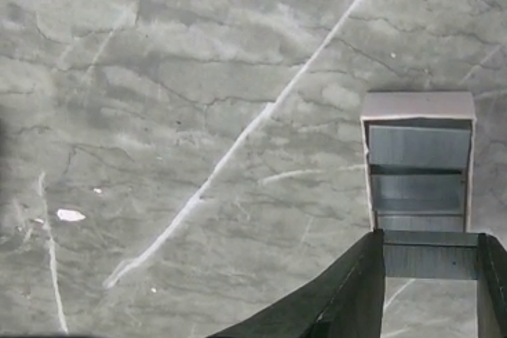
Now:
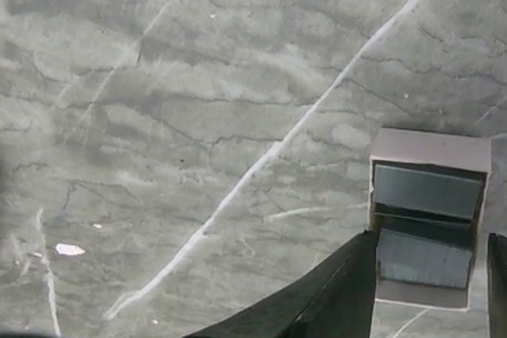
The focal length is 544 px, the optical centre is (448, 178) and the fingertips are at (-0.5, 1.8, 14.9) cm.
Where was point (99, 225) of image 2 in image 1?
[99, 190]
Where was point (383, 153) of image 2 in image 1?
[374, 113]
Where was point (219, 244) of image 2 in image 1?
[215, 209]
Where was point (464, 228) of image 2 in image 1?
[456, 181]
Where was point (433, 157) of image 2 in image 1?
[423, 111]
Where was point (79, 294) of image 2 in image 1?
[79, 262]
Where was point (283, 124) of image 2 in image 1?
[275, 85]
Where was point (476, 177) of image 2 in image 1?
[465, 126]
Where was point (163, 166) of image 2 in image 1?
[160, 128]
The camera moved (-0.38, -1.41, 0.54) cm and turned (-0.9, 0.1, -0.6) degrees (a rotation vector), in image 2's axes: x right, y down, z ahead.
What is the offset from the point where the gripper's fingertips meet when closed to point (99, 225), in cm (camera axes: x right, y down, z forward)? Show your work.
In image 1: (99, 190)
Lens distortion: small
With the camera's turn undone = (99, 190) rotated by (0.9, -0.1, 0.6) degrees = (98, 178)
Disparity in y = 178 - 225 = -47 px
Pixels from centre = 178 - 178 = 0 px
Depth = (focal length × move down - pixels from centre × move ahead) / disparity = (544 × (-1.41) - 0 × 0.54) / (-47) = (-767.04 - 0) / (-47) = -767.04 / (-47) = 16.3 cm
Right of the camera = (x - centre x) × depth / focal length = (99 - 448) × 16.3 / 544 = -10.5 cm
Down from the camera = (y - centre y) × depth / focal length = (225 - 178) × 16.3 / 544 = 1.4 cm
Offset = (right, down, depth) - fingertips = (-10.5, 1.4, 16.3) - (-0.5, 1.8, 14.9) = (-10.0, -0.4, 1.4) cm
Would closing now pinch that exact spot? no
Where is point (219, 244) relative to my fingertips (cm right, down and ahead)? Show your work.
In image 1: (215, 209)
Lens distortion: small
With the camera's turn undone = (215, 209) rotated by (0.9, -0.1, 0.6) degrees = (214, 198)
Disparity in y = 198 - 244 = -46 px
Pixels from centre = 198 - 178 = 20 px
Depth = (focal length × move down - pixels from centre × move ahead) / disparity = (544 × (-1.41) - 20 × 0.54) / (-46) = (-767.04 - 10.8) / (-46) = -777.84 / (-46) = 16.9 cm
Right of the camera = (x - centre x) × depth / focal length = (219 - 448) × 16.9 / 544 = -7.1 cm
Down from the camera = (y - centre y) × depth / focal length = (244 - 178) × 16.9 / 544 = 2.1 cm
Offset = (right, down, depth) - fingertips = (-7.1, 2.1, 16.9) - (-0.5, 1.8, 14.9) = (-6.6, 0.3, 2.0) cm
Would closing now pinch that exact spot? no
